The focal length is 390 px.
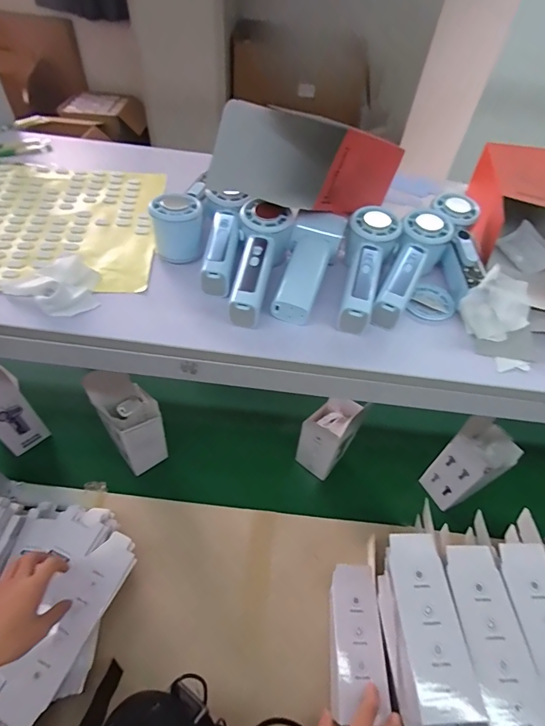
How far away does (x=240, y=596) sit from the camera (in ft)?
2.128

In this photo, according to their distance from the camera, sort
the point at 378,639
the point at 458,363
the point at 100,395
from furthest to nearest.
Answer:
the point at 100,395, the point at 378,639, the point at 458,363

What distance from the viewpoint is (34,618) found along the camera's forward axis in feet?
1.473

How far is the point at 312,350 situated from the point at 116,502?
0.548m

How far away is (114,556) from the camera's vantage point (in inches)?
24.08

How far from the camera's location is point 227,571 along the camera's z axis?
66.6 cm

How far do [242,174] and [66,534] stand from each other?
0.595 m

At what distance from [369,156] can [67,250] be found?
35.7 cm

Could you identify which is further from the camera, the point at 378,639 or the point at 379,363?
the point at 378,639

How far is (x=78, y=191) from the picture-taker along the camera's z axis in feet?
1.755

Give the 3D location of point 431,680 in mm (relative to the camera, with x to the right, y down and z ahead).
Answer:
(180, 360, 446)

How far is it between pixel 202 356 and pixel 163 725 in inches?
15.57

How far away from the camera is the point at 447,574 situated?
0.514 meters

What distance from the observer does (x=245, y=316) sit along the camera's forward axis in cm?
39.1

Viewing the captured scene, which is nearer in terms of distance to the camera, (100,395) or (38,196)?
(38,196)

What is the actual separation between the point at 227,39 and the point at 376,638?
2781 mm

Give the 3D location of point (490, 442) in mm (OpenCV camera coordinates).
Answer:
(370, 135, 668)

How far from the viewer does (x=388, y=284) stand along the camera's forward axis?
0.416m

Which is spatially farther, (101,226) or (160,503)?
(160,503)

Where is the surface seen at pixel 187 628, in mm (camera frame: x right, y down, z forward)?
(-133, 416, 616)

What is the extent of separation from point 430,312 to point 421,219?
10.6 cm

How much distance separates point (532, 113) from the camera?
1.564 m

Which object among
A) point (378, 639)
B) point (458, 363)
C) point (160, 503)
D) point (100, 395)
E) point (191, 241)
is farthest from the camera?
point (160, 503)
